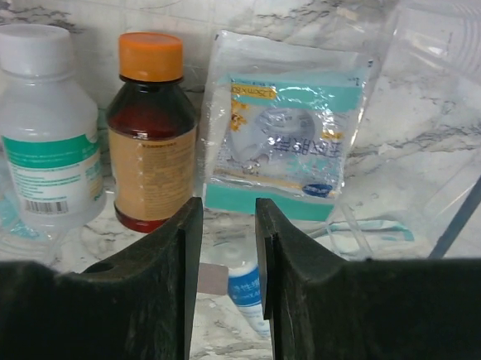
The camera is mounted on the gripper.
For my lab report, what is the width of the orange cap? Roughly is fine. roughly 0.03 metres
Give me the range from the camera to the white bottle seen at (45, 117). Roughly is fine. roughly 0.14 metres
Find the depth of the orange cap. Roughly is fine. roughly 0.14 metres
